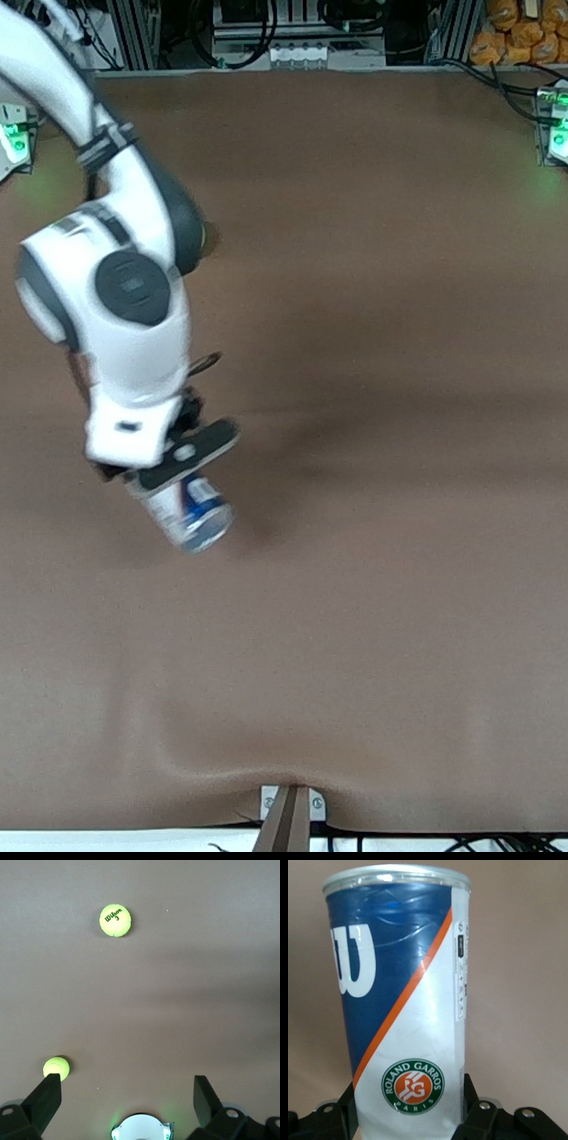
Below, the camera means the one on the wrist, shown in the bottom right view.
How far does the can located at (403, 1000) lie from the point of view of this shot?
9.9 cm

how much farther is the point at (539, 1108) compared to the point at (485, 966)
4.9 cm

Can you tell if the point at (418, 921) is more than 6 cm away from the camera?
Yep

How much is the distance from the can located at (403, 1000) to the point at (539, 1108)?
36.4 cm

Next, the distance between the point at (353, 1024) and the point at (448, 1094).
5.9 cm

How far off is the point at (472, 1000) from whoever took this picture?
31.2 cm

Give me the depth of the point at (353, 1024).
10.7 cm

How far is the point at (448, 1094) from me, looking through this camera?
11.6 cm

